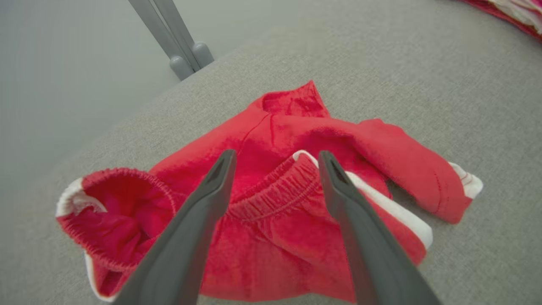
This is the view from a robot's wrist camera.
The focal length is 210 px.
Camera distance of the red shorts seen at (x=279, y=245)?
1) 16 mm 2) 31 mm 3) 60 mm 4) 119 mm
Answer: 4
Which has the larger depth value, the stretchy waistband seen at (x=271, y=199) or the surface at (x=455, y=124)?
1) the surface at (x=455, y=124) 2) the stretchy waistband seen at (x=271, y=199)
Answer: 1
Give me the depth of the surface at (x=489, y=150).
1) 97 mm 2) 171 mm
Answer: 2
Tell me the distance from the camera to the surface at (x=153, y=184).
1) 86 mm 2) 218 mm 3) 346 mm 4) 137 mm
Answer: 4
How far is the surface at (x=433, y=133) from where the picture was taken?
1) 183 mm 2) 86 mm
Answer: 1
Along the viewing direction, how far away is the surface at (x=93, y=253)?
1) 107 mm 2) 52 mm
Answer: 1
Is the surface at (x=51, y=50) out past 700 mm from the camera?
1) No 2) Yes
Answer: 1
What is the direct line distance between the red shorts seen at (x=279, y=245) and the stretchy waistband seen at (x=271, y=199)?
1) 17 mm 2) 29 mm
Answer: 2
